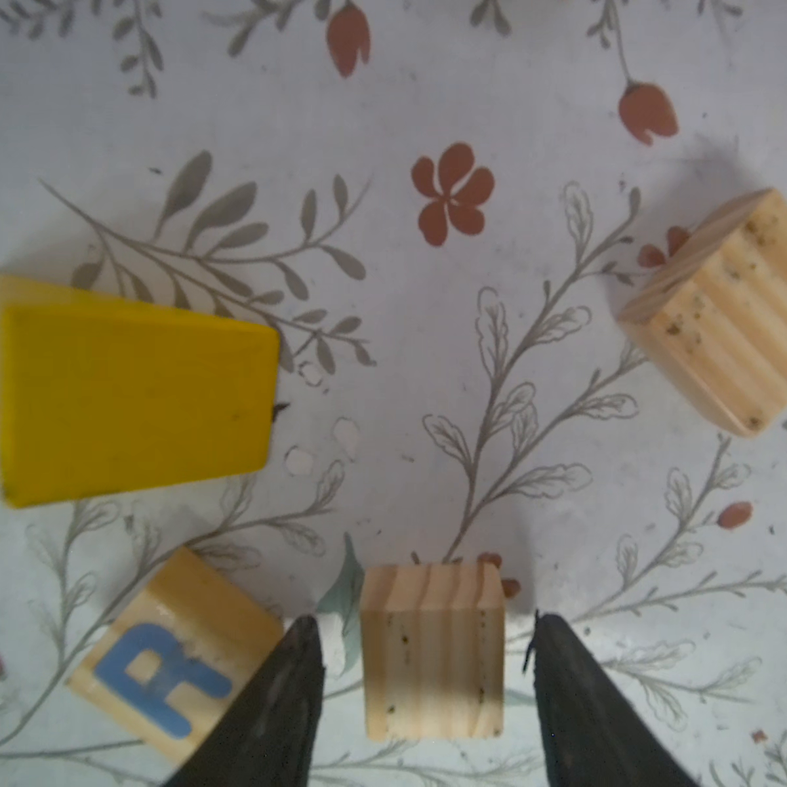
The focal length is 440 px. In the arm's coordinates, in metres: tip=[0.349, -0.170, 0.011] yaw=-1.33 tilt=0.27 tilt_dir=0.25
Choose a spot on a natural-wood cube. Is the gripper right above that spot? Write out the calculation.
Natural-wood cube: at (432, 610)
Spot straight below the gripper: (429, 645)
Gap right in the picture ≈ 0.000 m
Gap up in the picture ≈ 0.012 m
Picture right, in the arm's axes = (cos(yaw), sin(yaw)) = (cos(-1.33), sin(-1.33)) = (0.238, -0.971)
Picture up, in the arm's axes = (-sin(yaw), cos(yaw)) = (0.971, 0.238)
Move = gap right · picture right + gap up · picture up = 0.000 · (0.238, -0.971) + 0.012 · (0.971, 0.238) = (0.012, 0.003) m
New position = tip + move = (0.349, -0.170) + (0.012, 0.003) = (0.361, -0.167) m
Distance to move = √(0.012² + 0.003²) = 0.012 m
Lined up (within 0.02 m)? 0.012 < 0.02, so yes
